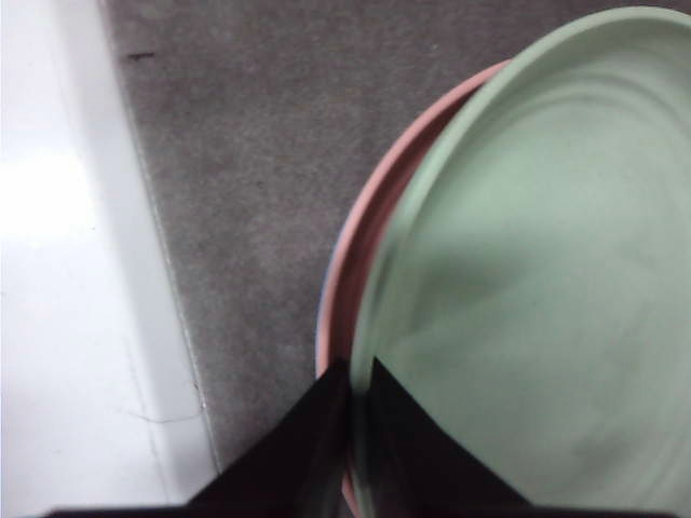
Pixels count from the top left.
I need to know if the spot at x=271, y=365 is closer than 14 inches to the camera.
Yes.
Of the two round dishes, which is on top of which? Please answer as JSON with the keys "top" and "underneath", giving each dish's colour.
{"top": "green", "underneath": "pink"}
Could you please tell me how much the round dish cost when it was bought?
The photo can't show that.
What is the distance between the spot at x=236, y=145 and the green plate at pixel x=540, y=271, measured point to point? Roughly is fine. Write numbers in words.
Four inches.
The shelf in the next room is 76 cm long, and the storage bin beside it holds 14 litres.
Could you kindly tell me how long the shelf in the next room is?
76 cm
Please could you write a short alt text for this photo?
A robot gripper at the rim of a pale green plate stacked over a pink one on a grey surface.
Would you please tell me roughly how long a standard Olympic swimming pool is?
An Olympic swimming pool is 50 metres long.
